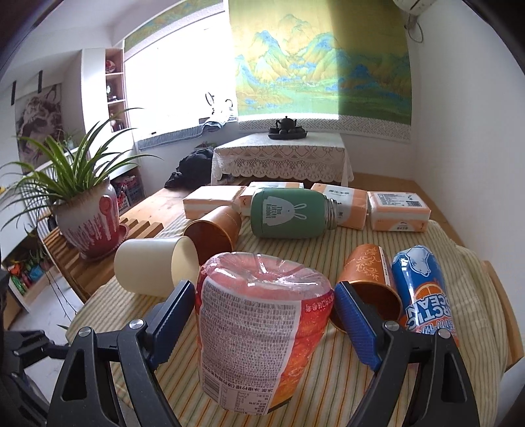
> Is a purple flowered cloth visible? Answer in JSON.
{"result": false}
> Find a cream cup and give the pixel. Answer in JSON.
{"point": [154, 266]}
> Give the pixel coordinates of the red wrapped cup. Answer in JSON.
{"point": [259, 335]}
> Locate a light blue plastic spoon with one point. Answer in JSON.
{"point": null}
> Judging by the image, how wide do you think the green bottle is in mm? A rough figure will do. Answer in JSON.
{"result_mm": 73}
